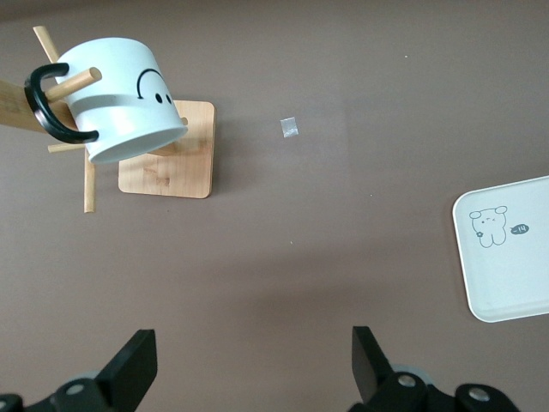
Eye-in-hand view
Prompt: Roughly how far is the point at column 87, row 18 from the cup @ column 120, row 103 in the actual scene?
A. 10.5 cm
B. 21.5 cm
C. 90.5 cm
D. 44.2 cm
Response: D. 44.2 cm

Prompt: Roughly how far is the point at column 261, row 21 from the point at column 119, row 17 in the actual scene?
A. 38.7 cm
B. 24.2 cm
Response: B. 24.2 cm

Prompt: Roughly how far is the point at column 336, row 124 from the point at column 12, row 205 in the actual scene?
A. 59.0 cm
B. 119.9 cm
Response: A. 59.0 cm

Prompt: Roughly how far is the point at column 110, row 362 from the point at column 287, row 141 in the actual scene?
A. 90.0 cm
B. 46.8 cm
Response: B. 46.8 cm

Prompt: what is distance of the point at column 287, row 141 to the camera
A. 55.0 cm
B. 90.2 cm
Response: A. 55.0 cm

